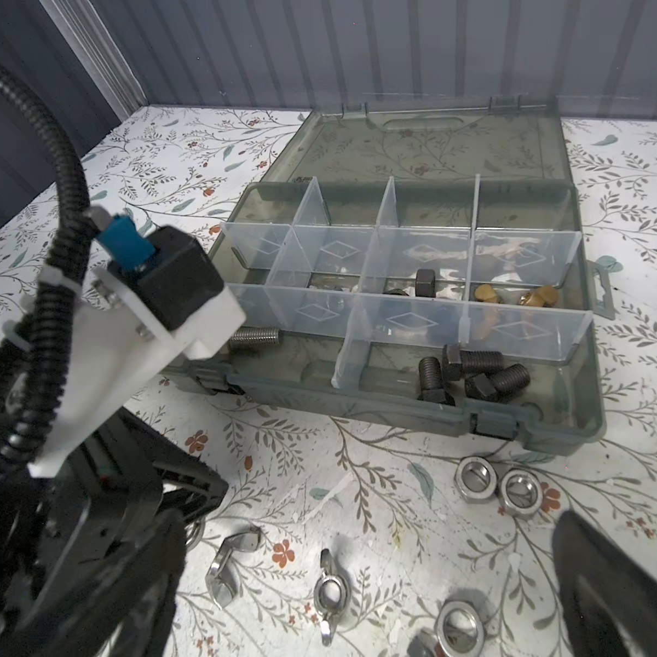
1. Taking image rows numbered from the bottom, is the row of the hex nut seen at column 427, row 275 minus the row of the silver fastener seen at column 474, row 475 negative or positive?
positive
2. Which way should the camera pan to push the silver fastener seen at column 474, row 475 further from the centre of the view, left or right?
left
